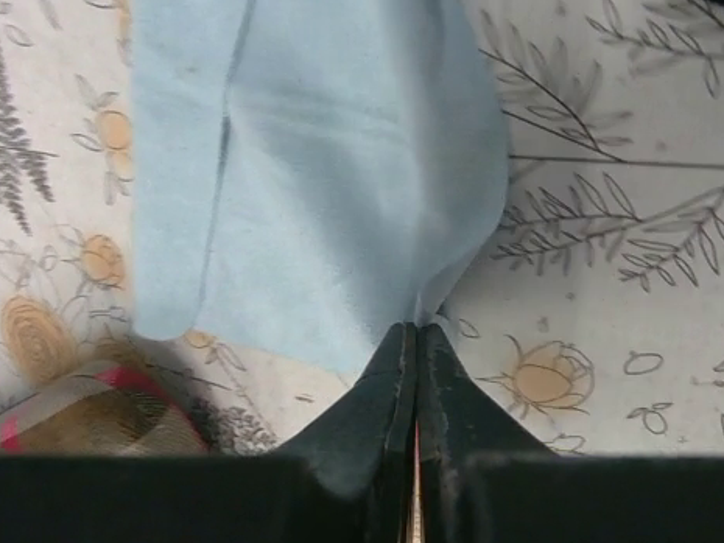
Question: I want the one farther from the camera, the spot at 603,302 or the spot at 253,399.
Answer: spot at 253,399

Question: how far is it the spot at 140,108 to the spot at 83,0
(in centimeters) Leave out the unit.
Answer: 3.2

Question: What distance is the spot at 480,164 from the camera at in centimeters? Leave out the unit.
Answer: 13.8

